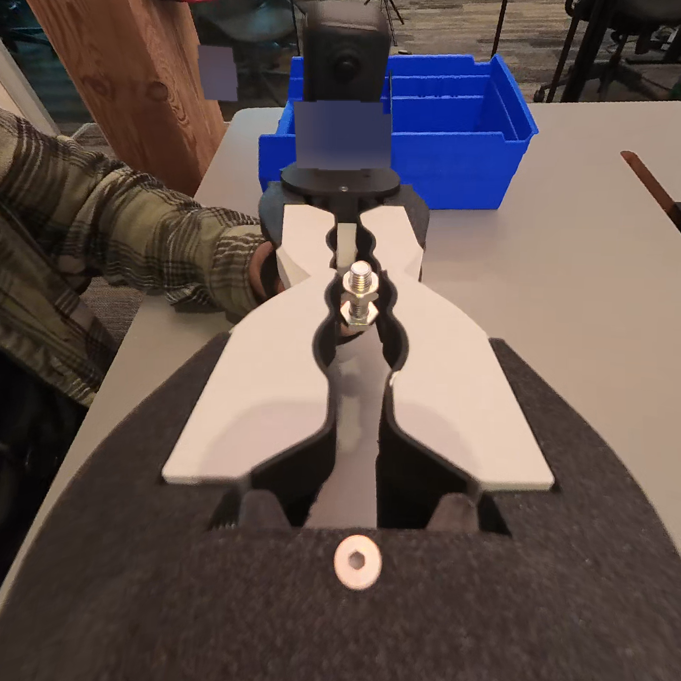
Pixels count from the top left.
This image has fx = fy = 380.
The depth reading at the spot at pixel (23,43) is 2.69 m.
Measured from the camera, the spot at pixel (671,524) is 0.25 m away.
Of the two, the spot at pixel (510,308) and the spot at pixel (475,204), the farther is the spot at pixel (475,204).
